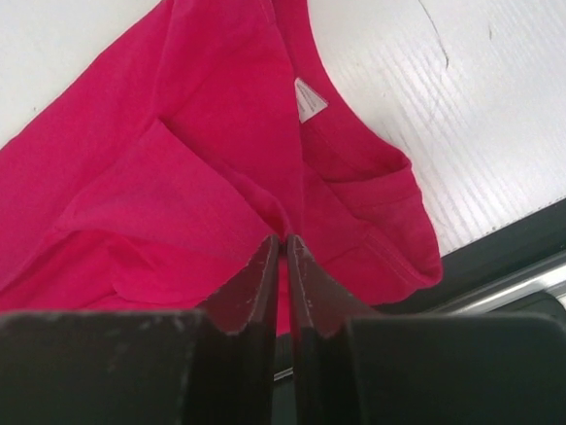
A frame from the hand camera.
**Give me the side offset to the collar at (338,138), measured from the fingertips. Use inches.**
The TCP must translate sideways to align with the collar at (338,138), by 1.4 inches to the right.

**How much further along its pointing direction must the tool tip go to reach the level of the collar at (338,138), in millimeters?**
The gripper's remaining advance to be level with the collar at (338,138) is 102 millimeters.

